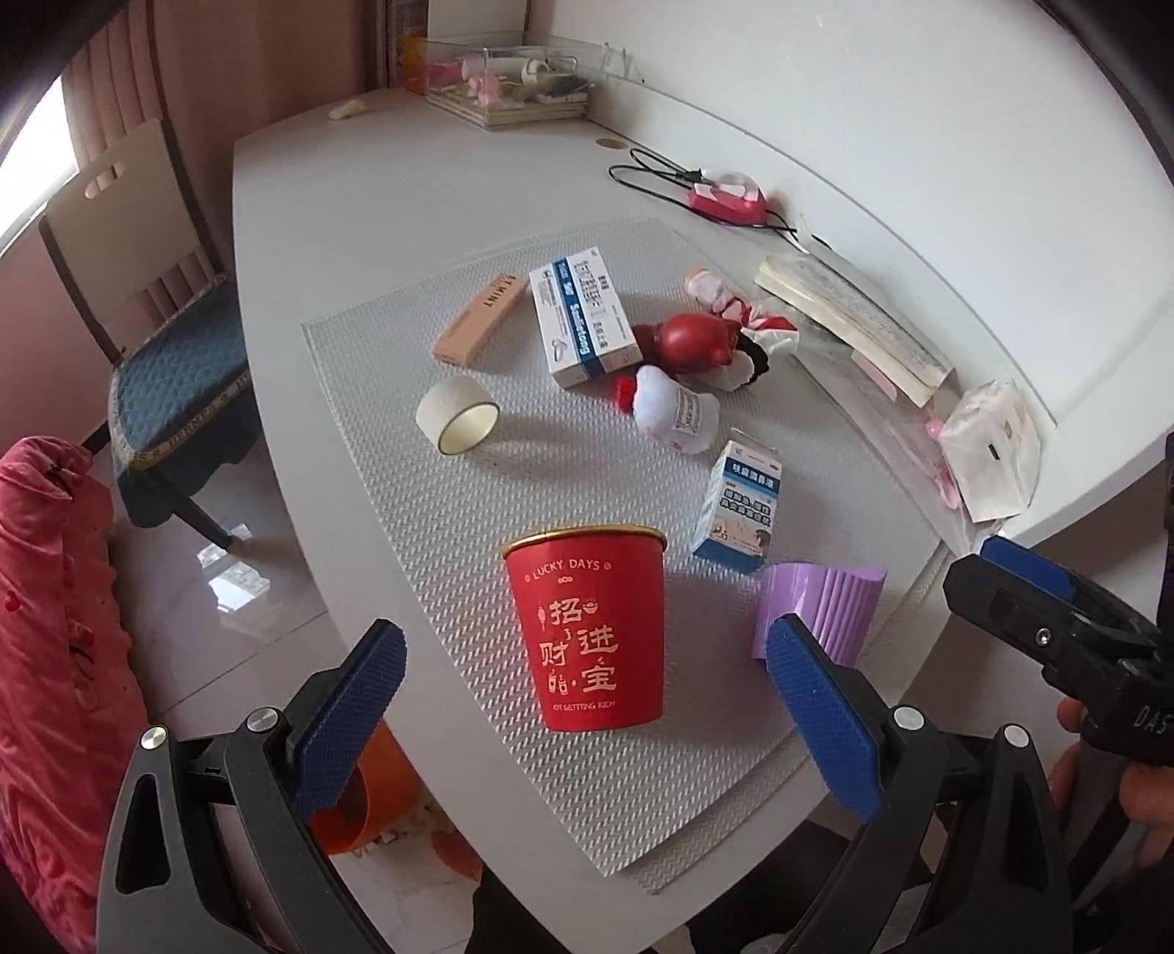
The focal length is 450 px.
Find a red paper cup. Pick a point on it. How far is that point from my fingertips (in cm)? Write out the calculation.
Where the fingertips would meet: at (580, 622), depth ≈ 13.1 cm
Red paper cup: at (588, 631), depth ≈ 16.4 cm
Ahead = object depth − fingertip depth = 16.4 − 13.1 = 3.3 cm
Right of the fingertips ≈ 0.3 cm
Down from the fingertips ≈ 1.3 cm
Straight-line distance = √(ahead² + right² + down²) = √(3.3² + 0.3² + 1.3²) = 3.6 cm
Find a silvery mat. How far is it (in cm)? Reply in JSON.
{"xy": [513, 470], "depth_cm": 25.2}
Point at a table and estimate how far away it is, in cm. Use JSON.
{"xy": [307, 241], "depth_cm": 33.0}
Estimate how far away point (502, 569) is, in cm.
22.7
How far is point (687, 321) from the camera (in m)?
0.254
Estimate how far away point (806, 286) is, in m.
0.338
